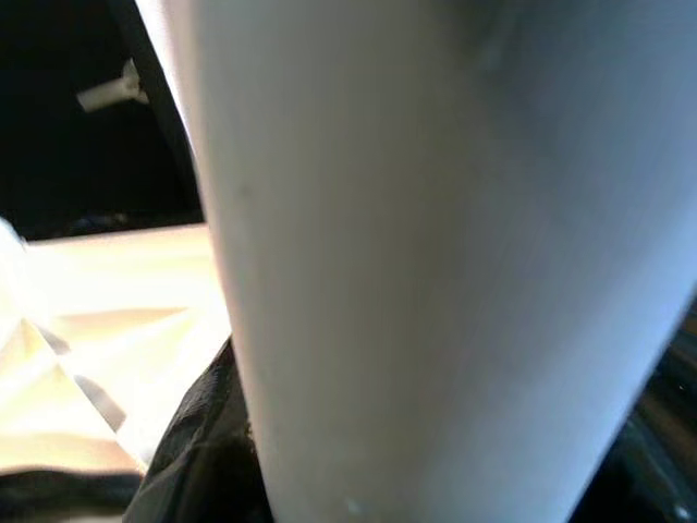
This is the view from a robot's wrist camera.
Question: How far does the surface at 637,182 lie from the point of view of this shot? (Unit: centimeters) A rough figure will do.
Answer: Approximately 4 cm.

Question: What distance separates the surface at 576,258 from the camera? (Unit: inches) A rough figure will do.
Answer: Approximately 2 in.

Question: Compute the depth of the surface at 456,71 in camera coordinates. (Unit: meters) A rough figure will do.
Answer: Approximately 0.03 m.

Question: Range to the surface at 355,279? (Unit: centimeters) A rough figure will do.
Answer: Approximately 4 cm.

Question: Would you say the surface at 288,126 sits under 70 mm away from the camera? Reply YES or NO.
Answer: YES.

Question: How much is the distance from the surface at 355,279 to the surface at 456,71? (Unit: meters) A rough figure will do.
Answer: Approximately 0.02 m.

